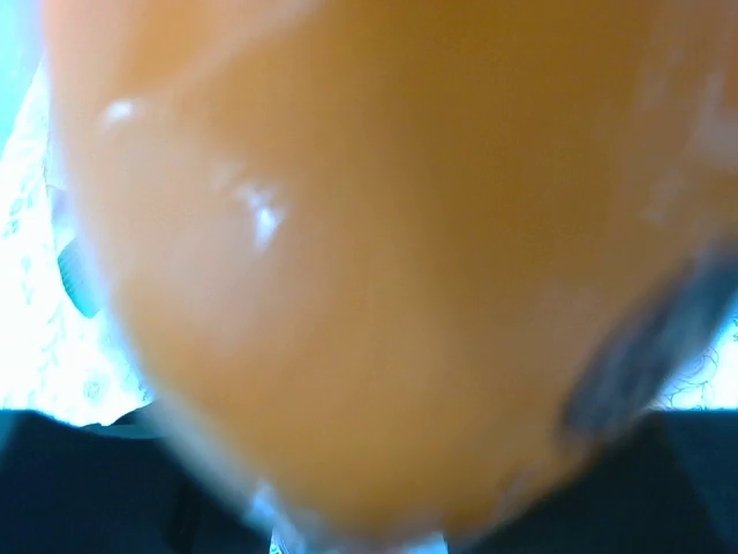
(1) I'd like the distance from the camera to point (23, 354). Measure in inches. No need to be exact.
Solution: 17
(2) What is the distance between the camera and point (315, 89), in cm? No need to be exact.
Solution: 4
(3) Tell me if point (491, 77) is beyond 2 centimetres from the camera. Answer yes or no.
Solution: yes
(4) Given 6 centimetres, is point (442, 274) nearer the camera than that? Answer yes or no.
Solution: yes
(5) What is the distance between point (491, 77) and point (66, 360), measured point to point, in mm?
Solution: 469
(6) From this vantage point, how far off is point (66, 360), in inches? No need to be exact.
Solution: 16
